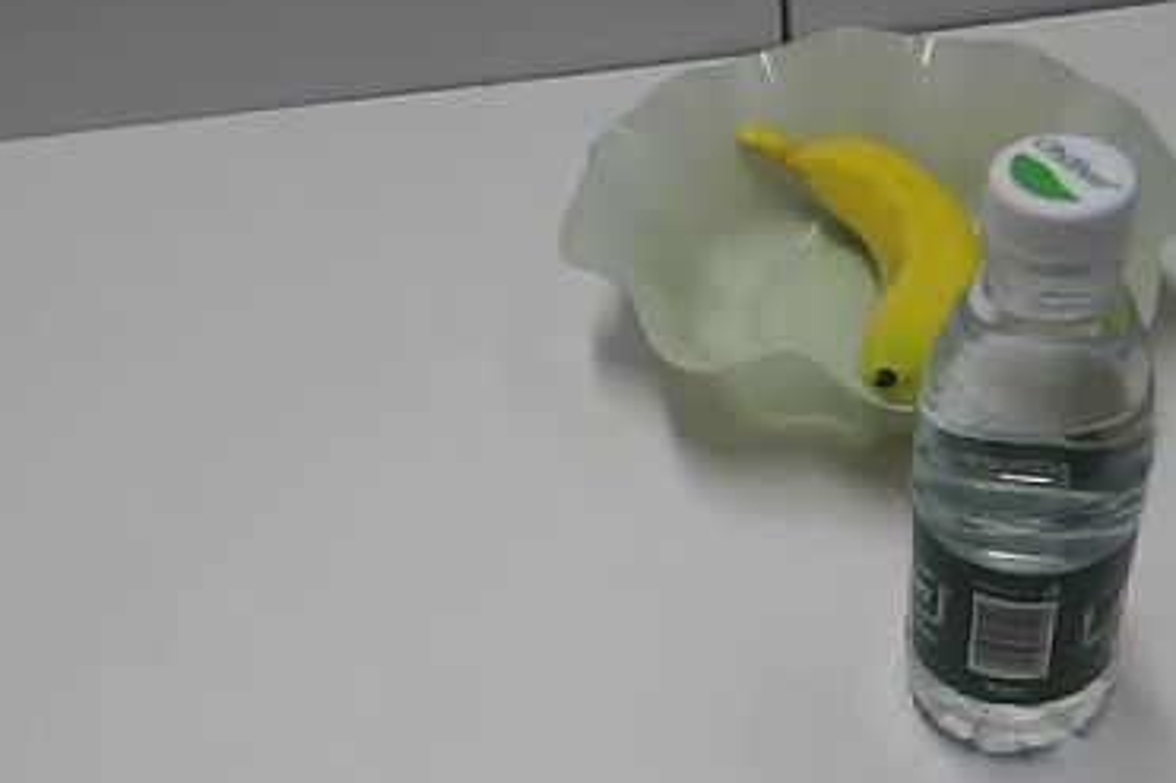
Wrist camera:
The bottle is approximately 5 centimetres in width.
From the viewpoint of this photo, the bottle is 35 centimetres away.
